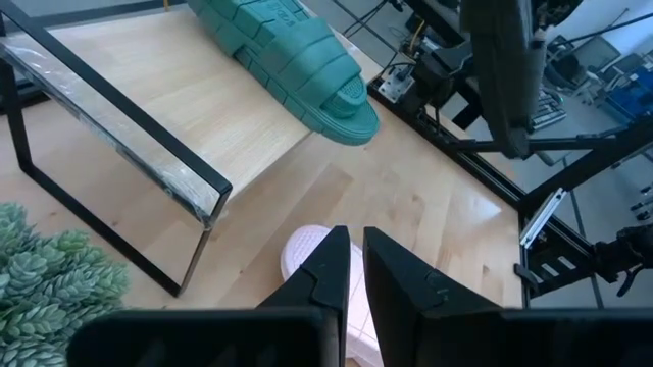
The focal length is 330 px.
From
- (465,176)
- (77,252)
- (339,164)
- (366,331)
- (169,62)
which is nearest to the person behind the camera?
(77,252)

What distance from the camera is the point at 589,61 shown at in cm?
360.9

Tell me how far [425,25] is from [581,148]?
0.592 metres

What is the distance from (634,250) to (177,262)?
3.021ft

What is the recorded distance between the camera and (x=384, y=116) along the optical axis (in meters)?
0.724

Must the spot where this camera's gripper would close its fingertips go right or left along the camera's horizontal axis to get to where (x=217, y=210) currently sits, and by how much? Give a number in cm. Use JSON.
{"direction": "left", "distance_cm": 8.5}

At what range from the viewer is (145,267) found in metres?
0.327

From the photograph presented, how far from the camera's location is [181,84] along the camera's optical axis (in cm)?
28.7

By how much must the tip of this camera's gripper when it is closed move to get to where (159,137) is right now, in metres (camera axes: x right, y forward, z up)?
(-0.117, 0.098, 0.050)

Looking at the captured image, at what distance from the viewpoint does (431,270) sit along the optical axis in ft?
0.244

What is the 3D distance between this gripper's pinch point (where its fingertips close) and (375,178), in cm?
48.0

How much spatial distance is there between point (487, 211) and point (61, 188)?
0.710 metres

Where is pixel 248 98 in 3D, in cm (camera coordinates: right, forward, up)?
(-7.8, 31.7, 8.5)

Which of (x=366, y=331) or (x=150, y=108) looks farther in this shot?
(x=366, y=331)

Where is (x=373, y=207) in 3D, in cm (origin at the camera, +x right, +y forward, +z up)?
(7.2, 53.7, -3.4)

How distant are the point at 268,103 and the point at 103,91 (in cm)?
14.7

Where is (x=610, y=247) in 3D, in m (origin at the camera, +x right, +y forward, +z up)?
(0.659, 0.764, -0.142)

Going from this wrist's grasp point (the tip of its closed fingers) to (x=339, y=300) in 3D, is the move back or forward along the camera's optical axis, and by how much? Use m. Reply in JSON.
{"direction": "back", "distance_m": 0.048}

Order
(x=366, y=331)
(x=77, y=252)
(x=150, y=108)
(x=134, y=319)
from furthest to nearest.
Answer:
(x=366, y=331), (x=150, y=108), (x=77, y=252), (x=134, y=319)

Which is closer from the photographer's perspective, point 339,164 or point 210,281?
point 210,281

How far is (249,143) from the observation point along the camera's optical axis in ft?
0.929

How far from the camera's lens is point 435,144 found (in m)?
0.753

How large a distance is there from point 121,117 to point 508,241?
27.36 inches

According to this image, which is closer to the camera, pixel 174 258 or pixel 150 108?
pixel 150 108

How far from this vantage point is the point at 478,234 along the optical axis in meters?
0.632

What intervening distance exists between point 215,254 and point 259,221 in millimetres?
72

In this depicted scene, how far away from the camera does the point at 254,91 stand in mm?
328
